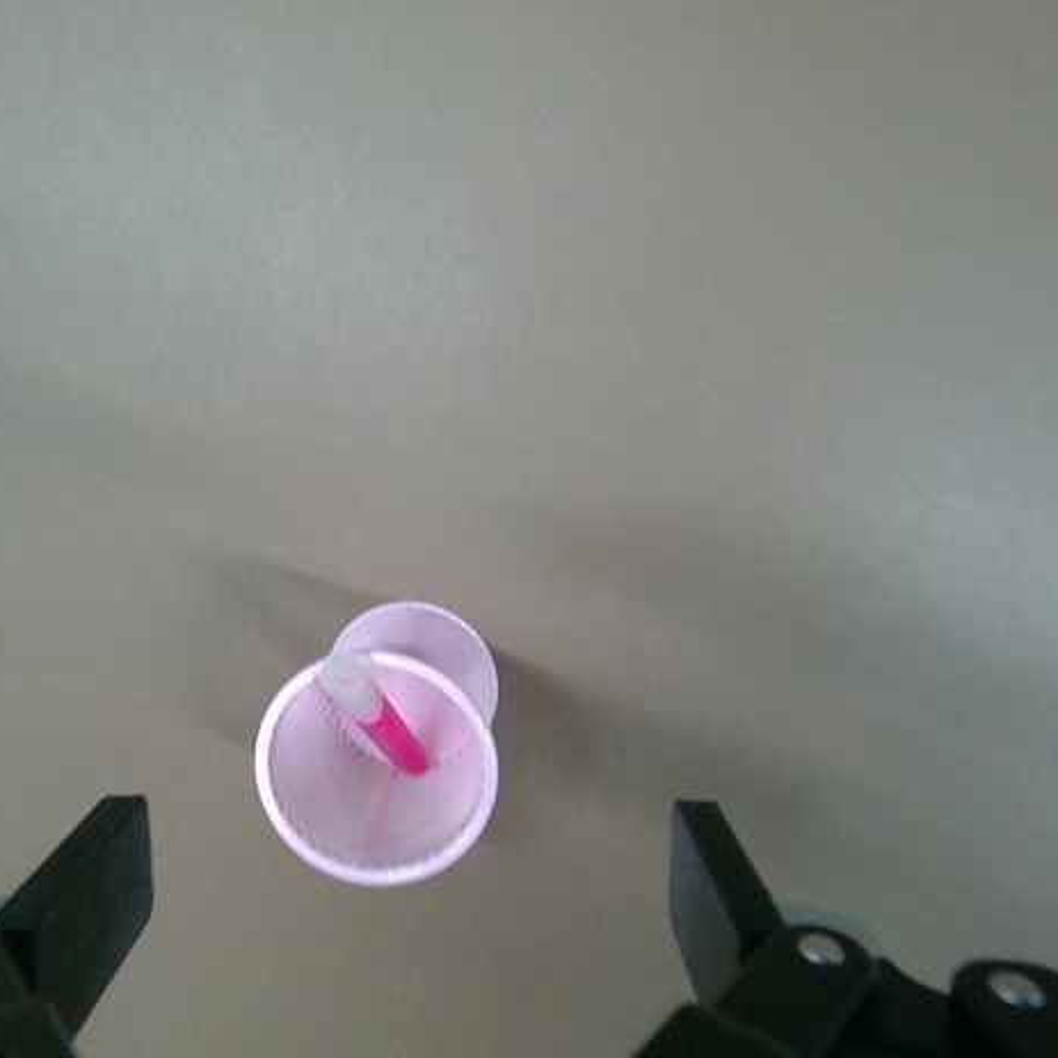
What does the cup measure across, in inches? Digits only.
Answer: 4.6
How far is the cup from me, looking through this camera, in inches? Digits only.
Answer: 14.0
